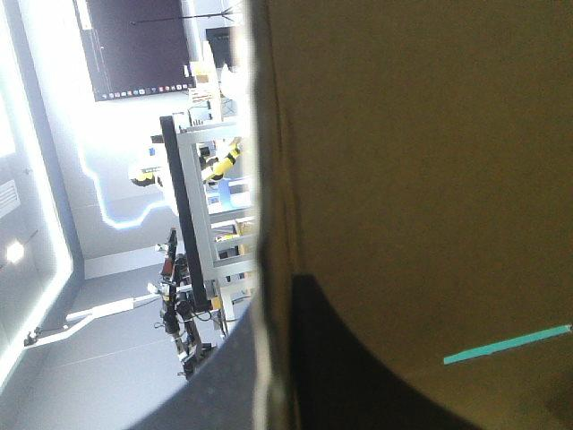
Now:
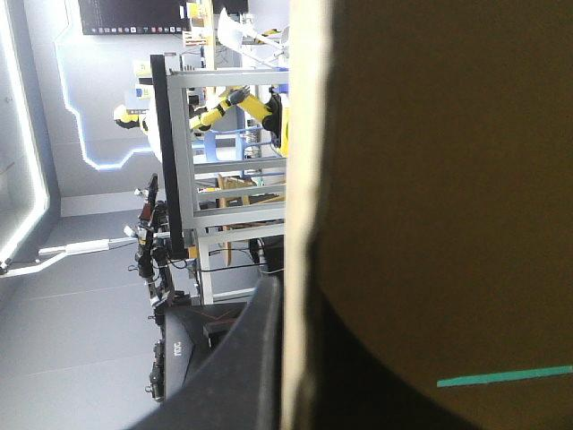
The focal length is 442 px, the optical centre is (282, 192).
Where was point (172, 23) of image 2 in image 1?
[178, 82]
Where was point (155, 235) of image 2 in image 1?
[178, 289]
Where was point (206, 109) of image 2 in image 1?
[217, 159]
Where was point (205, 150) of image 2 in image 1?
[220, 198]
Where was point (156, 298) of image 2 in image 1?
[184, 354]
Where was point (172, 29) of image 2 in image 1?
[178, 86]
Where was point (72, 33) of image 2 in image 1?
[84, 101]
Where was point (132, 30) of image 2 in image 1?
[141, 91]
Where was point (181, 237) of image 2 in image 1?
[203, 289]
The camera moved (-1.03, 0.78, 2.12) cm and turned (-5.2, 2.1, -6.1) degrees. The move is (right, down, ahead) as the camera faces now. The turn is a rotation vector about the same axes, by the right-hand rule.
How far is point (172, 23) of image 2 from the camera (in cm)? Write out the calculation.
Same point in image 1: (178, 82)
Lens distortion: small
Corrected for the turn = (178, 82) rotated by (5.2, -2.1, 6.1) degrees = (172, 25)
Shift in y = 25 - 23 = 2 px, too small to triangulate
Estimated depth: about 572.2 cm
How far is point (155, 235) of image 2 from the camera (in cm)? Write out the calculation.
Same point in image 1: (178, 289)
Lens distortion: small
Corrected for the turn = (178, 289) rotated by (5.2, -2.1, 6.1) degrees = (155, 236)
Shift in y = 236 - 235 = 1 px, too small to triangulate
Estimated depth: about 227.8 cm
